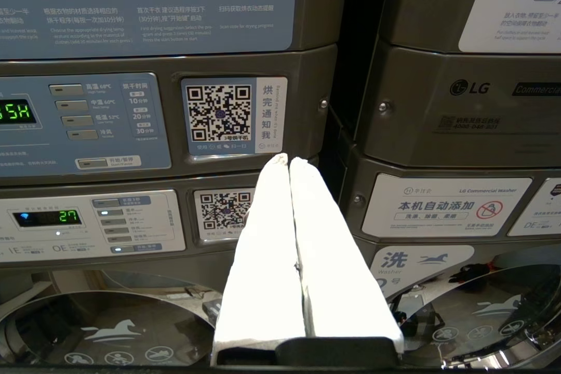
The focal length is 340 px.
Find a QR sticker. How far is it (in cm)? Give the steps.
Position in the image: (218, 102)
Edge pixels: (188, 113), (252, 112)
Span in pixels = sqrt((252 - 188)^2 + (113 - 112)^2) = 64 px
Physical span ≈ 6.3 cm
Depth = focal length * physical span / span in pixels = 340 * 6.3 / 64 = 33.5 cm
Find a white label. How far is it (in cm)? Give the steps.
Position in the image: (419, 206)
Edge pixels: (369, 205), (512, 209)
Span in pixels = sqrt((512 - 369)^2 + (209 - 205)^2) = 143 px
Physical span ≈ 19.2 cm
Depth = focal length * physical span / span in pixels = 340 * 19.2 / 143 = 45.7 cm
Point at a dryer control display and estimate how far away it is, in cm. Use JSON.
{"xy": [62, 227], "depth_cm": 40.8}
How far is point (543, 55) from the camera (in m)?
0.317
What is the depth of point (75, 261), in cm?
44.7
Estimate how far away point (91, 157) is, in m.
0.345
